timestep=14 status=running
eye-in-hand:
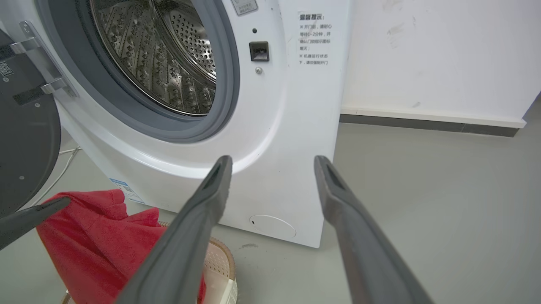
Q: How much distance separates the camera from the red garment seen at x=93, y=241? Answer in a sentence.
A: The camera sees the red garment seen at x=93, y=241 at a depth of 233 millimetres.
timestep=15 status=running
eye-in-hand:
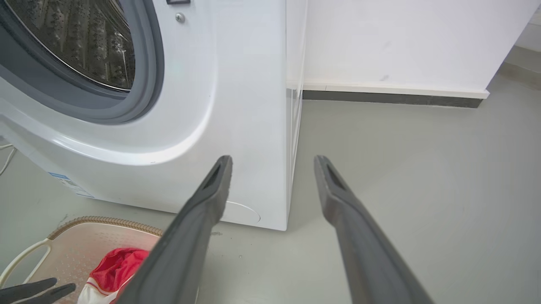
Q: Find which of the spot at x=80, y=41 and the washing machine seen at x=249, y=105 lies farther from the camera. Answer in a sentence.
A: Of the spot at x=80, y=41 and the washing machine seen at x=249, y=105, the more remote from the camera is the spot at x=80, y=41.
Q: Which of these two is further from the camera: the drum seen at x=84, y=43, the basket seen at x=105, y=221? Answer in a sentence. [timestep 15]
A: For the drum seen at x=84, y=43 versus the basket seen at x=105, y=221, the deeper object is the drum.
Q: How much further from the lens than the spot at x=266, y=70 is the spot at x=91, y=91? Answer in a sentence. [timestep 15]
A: The front-to-back separation from the spot at x=266, y=70 back to the spot at x=91, y=91 is 173 millimetres.
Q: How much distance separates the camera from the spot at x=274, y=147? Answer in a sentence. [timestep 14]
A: The spot at x=274, y=147 is at a depth of 310 millimetres.
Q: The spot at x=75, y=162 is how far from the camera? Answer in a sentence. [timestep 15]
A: By my estimate, the spot at x=75, y=162 is 419 millimetres from the camera.
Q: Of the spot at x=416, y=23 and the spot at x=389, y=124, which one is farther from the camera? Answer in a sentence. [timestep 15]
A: Between the spot at x=389, y=124 and the spot at x=416, y=23, the greater distance from the camera belongs to the spot at x=389, y=124.
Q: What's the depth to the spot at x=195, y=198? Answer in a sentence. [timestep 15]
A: The spot at x=195, y=198 is at a depth of 81 millimetres.
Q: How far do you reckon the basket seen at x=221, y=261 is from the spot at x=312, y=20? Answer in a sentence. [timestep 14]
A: The basket seen at x=221, y=261 and the spot at x=312, y=20 sit about 443 millimetres from each other.
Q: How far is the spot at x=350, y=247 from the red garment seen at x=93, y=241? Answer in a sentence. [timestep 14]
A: Going straight from the spot at x=350, y=247 to the red garment seen at x=93, y=241 covers 296 millimetres.
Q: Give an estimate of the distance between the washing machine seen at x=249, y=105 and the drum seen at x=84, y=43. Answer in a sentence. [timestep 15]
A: Measured in 3D, the distance from the washing machine seen at x=249, y=105 to the drum seen at x=84, y=43 is 584 millimetres.
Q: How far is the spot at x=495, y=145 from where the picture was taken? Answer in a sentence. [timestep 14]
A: The range from the camera to the spot at x=495, y=145 is 713 millimetres.
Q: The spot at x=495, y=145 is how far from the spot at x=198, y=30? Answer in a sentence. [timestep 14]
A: In the real scene, the spot at x=198, y=30 and the spot at x=495, y=145 are separated by 1119 millimetres, point to point.
